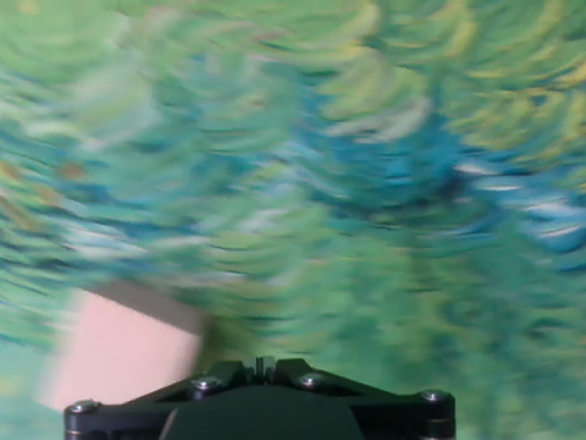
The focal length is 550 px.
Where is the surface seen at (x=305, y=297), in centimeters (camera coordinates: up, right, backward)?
(-4.6, 0.8, -32.9)

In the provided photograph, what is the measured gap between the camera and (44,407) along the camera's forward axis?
1.061ft

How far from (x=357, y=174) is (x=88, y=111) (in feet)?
0.53

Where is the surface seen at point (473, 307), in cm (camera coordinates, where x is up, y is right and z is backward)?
(-5.2, 10.6, -33.3)

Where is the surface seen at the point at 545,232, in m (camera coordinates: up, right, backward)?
(-0.007, 0.148, -0.333)

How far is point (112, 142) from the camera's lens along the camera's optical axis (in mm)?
321

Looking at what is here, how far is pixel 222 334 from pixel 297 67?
0.536ft

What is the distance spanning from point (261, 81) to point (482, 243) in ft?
0.53

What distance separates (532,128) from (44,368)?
1.050ft

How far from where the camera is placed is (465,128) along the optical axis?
0.33m

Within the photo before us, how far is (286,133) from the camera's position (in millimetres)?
325

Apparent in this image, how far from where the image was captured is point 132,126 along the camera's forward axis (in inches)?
12.63

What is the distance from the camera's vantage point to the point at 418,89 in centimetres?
32.7

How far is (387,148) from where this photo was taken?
0.33m

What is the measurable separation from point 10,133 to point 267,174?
15.3 centimetres

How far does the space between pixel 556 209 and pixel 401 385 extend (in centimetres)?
13.8

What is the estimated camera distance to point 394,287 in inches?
13.02

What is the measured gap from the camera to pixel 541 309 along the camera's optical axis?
33.4cm
